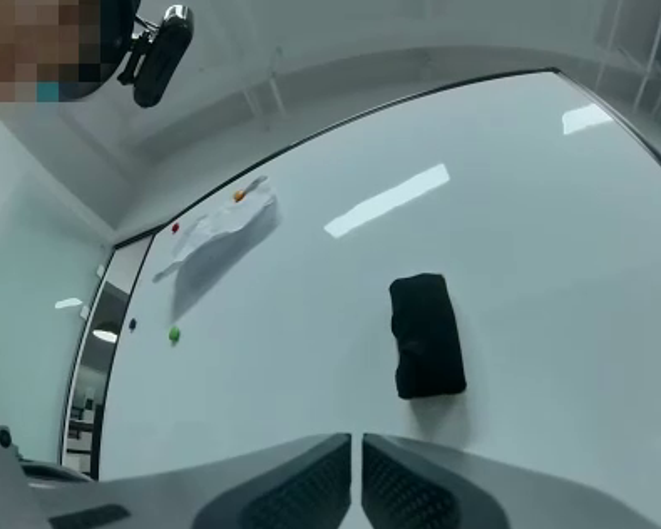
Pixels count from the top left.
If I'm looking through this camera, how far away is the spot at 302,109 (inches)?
72.2 in
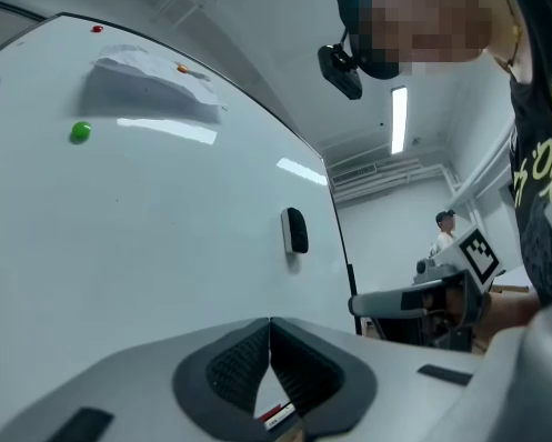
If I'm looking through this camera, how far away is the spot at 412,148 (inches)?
128.2 in
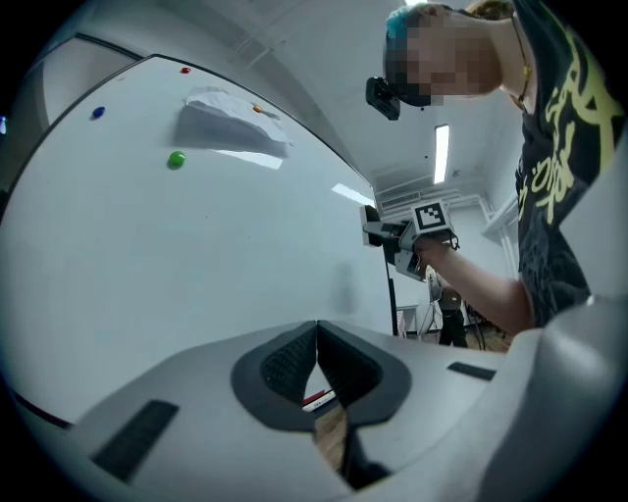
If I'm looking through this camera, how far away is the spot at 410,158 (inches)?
99.6 in
